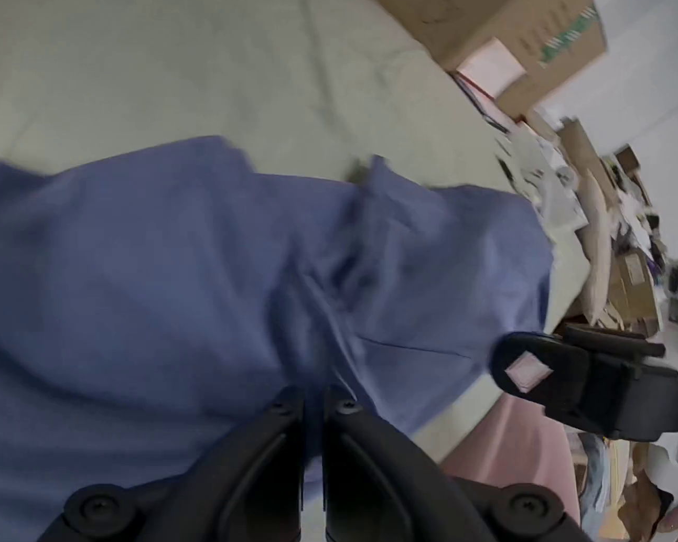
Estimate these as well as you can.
**Question:** Estimate how far from the lens the spot at (203, 359) is. Measure in centimeters. Answer in a sentence.
**Answer:** It's roughly 11.4 cm from the lens.

**Question:** What is the distance between the camera and the spot at (166, 217)? Measure in centimeters. Answer in a sentence.
**Answer:** The spot at (166, 217) sits about 12.3 cm away.

**Question:** Which lies at a shorter distance from the camera: the spot at (175, 58) or the spot at (386, 43)? Tell me briefly.
**Answer:** The spot at (175, 58), by the look of it.

**Question:** Which one's further back, the spot at (569, 271) or the spot at (397, 289)? Tell me briefly.
**Answer:** The spot at (569, 271), by depth.

**Question:** Can you tell how far the spot at (276, 267) is from the camera? Measure in centimeters. Tell me briefly.
**Answer:** Approximately 14.4 cm.

**Question:** Estimate how far the spot at (203, 359) lies from the spot at (569, 271) in the physical scene. Measure in centimeters. Tell me briefly.
**Answer:** Just about 70.7 cm.

**Question:** Give me the direct distance from the spot at (166, 217) to the spot at (276, 267). Measure in centimeters. Answer in a sentence.
**Answer:** My estimate is 5.9 cm.

